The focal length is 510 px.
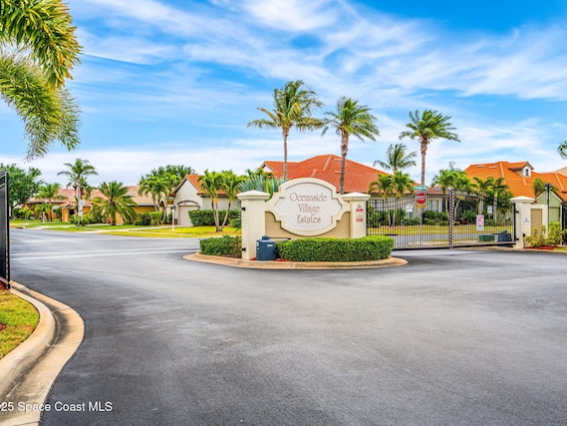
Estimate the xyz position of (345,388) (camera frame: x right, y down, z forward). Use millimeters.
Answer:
(622, 1765, 5111)

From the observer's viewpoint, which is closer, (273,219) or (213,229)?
(273,219)

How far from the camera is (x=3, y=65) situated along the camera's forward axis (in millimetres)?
12071

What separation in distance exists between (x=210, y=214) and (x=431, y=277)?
1601 inches

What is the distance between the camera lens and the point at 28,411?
474 centimetres

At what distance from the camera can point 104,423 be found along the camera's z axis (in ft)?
14.5

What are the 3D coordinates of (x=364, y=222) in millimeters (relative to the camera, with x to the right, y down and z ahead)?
(3155, 388, 19819)

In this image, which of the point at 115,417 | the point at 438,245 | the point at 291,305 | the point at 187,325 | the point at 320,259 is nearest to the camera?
the point at 115,417

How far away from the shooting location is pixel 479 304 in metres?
9.61

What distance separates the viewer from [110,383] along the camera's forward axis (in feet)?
17.7

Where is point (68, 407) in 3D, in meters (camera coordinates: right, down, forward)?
(-2.01, 1.82, 4.81)

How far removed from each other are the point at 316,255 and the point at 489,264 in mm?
5859

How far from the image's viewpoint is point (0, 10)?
7323 mm

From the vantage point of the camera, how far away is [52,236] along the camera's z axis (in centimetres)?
3834

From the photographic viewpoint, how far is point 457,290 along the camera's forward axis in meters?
11.3

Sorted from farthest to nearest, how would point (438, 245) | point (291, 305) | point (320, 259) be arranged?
point (438, 245) > point (320, 259) > point (291, 305)

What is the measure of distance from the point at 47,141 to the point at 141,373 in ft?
30.6

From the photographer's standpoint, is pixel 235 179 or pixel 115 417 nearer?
pixel 115 417

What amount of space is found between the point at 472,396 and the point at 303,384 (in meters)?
1.66

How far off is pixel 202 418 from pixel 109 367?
78.5 inches

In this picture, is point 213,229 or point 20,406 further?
point 213,229

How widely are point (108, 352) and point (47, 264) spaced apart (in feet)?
41.1

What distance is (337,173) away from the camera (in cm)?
5359
